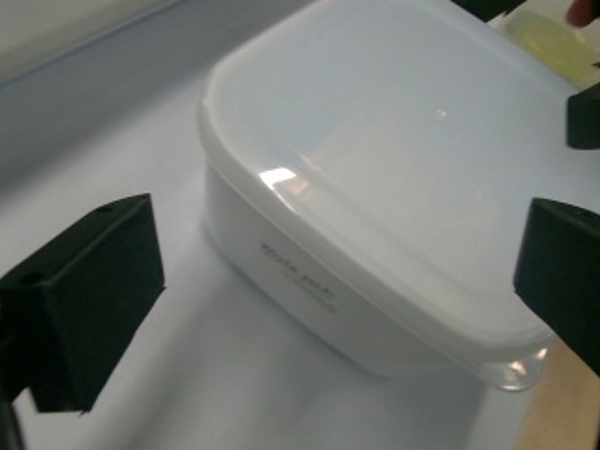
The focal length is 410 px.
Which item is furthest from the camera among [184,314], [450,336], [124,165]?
[124,165]

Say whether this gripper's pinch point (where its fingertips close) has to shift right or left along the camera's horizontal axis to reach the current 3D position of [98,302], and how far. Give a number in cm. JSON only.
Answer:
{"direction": "left", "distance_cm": 4.9}

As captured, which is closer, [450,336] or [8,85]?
[450,336]

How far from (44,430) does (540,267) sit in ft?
0.45

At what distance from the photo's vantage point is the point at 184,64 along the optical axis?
19.8cm

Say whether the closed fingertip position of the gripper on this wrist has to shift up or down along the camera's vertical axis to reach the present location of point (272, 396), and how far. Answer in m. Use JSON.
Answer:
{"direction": "down", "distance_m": 0.055}

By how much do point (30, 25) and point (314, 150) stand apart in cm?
14.0

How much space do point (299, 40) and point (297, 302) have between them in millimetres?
85

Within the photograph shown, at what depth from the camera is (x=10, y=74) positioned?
6.41 inches

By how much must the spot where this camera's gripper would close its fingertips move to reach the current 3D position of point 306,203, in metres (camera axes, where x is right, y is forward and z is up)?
(-0.011, -0.011, 0.007)

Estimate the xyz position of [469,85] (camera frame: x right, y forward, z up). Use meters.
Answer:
(0.059, 0.139, 0.049)

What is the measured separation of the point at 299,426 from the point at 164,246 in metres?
0.08

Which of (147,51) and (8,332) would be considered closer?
(8,332)

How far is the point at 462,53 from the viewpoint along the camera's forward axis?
0.15 m

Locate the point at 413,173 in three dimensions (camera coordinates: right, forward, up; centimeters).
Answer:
(3.2, 11.5, 1.5)

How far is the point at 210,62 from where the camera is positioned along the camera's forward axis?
0.20 meters

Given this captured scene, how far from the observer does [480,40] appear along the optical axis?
6.03 inches

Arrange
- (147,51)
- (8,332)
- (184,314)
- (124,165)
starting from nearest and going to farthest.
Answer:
(8,332) → (184,314) → (124,165) → (147,51)

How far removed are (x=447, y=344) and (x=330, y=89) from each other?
0.08 m

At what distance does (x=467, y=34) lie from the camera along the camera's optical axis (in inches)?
6.03

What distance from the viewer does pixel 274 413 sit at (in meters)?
0.13

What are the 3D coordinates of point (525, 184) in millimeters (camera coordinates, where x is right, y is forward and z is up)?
(70, 123, 12)

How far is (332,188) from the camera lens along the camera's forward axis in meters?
0.10

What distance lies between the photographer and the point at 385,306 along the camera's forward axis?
0.324ft

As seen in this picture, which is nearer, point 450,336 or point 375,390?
point 450,336

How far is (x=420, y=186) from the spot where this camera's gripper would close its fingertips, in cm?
2.4

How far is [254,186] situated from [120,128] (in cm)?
9.9
